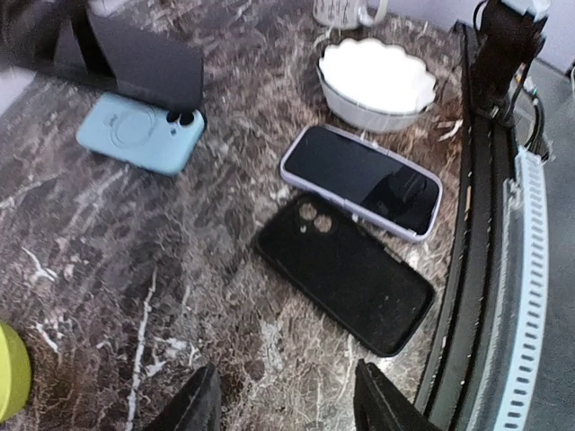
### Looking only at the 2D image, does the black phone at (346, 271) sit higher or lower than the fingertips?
higher

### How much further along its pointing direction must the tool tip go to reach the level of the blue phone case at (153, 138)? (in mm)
240 millimeters

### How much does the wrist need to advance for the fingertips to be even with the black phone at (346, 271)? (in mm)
145 millimeters

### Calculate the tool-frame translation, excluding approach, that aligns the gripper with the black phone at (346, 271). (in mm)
51 millimeters right, 54 millimeters down

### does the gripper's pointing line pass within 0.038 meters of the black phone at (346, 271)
no

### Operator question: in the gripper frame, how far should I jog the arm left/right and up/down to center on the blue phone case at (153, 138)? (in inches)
5.4 inches left, 1.6 inches up

